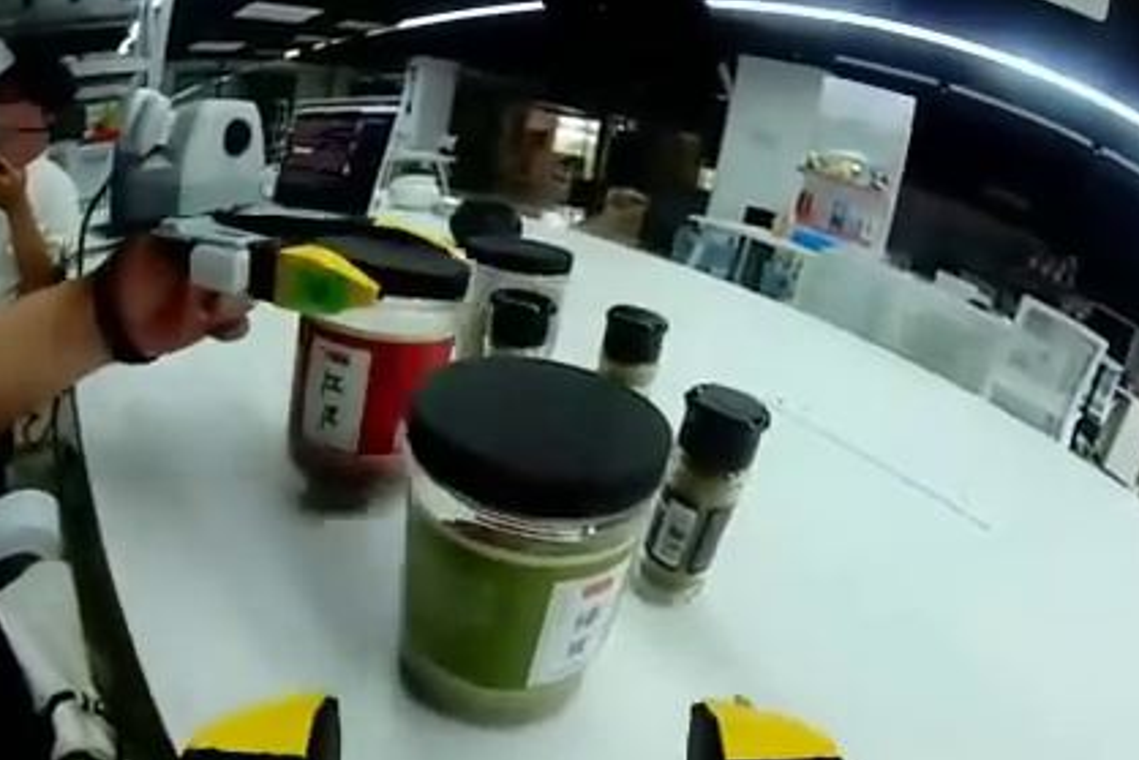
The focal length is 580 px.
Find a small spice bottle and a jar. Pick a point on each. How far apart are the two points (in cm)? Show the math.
Small spice bottle: at (726, 426), depth: about 23.2 cm
Jar: at (538, 461), depth: about 15.2 cm
Difference across the image: about 8.5 cm
Depth difference = 23.2 - 15.2 = 8.0 cm
Total distance = sqrt(difference across the image^2 + depth difference^2) = sqrt(8.5^2 + 8.0^2) = 11.7 cm
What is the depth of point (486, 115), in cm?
516.0
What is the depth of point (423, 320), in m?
0.264
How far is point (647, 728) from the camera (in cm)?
21.3
